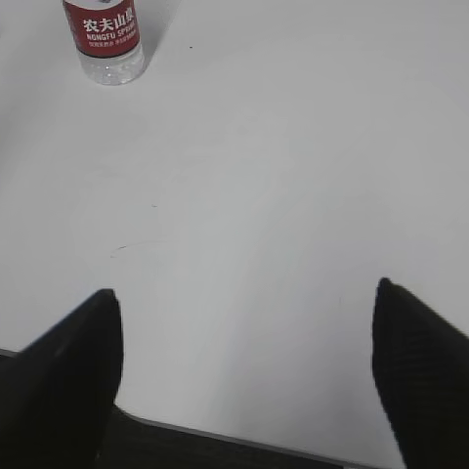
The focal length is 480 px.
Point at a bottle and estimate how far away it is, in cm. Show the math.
Position in the image: (105, 24)
Edges: (77, 45), (139, 32)
Size in pixels = sqrt((139 - 77)**2 + (45 - 32)**2) = 63 px
Real size ~ 5.8 cm
Distance = focal length * real size / size in pixels = 480 * 5.8 / 63 = 44.2 cm
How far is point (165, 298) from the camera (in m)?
0.348
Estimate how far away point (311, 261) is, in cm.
36.8
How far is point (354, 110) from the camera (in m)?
0.466
